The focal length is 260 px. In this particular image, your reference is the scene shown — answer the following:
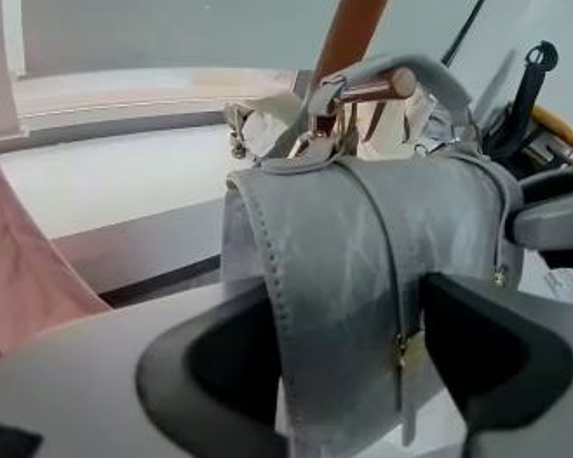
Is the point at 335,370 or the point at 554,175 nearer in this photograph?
the point at 335,370

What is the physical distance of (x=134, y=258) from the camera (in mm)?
669

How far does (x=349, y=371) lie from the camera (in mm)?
116

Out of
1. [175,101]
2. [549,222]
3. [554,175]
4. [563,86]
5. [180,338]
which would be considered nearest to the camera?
[180,338]

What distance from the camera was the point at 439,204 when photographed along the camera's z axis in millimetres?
111

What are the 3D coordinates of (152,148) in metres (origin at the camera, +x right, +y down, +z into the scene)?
(-0.374, -0.198, 0.693)

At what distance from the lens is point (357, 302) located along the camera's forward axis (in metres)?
0.104

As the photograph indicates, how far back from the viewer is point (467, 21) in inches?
34.86

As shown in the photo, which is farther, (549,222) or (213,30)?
(213,30)

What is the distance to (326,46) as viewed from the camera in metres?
0.160

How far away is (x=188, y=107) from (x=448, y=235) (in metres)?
0.844

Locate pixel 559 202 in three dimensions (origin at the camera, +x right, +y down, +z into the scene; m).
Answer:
(0.156, -0.004, 0.103)

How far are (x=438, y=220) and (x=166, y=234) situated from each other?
0.661 m

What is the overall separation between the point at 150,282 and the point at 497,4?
1.934 meters

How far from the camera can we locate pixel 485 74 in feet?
3.215

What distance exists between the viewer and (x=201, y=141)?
2.469ft

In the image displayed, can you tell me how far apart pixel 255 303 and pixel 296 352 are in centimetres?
2.8

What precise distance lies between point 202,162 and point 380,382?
0.695m

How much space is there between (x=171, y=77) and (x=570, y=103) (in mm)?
2647

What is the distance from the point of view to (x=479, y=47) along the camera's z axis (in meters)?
0.924

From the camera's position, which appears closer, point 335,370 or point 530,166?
point 335,370

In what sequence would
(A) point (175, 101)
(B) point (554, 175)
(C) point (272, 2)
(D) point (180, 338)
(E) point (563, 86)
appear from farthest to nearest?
1. (E) point (563, 86)
2. (A) point (175, 101)
3. (C) point (272, 2)
4. (B) point (554, 175)
5. (D) point (180, 338)

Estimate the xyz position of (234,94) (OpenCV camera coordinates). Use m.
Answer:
(-0.201, -0.452, 0.849)
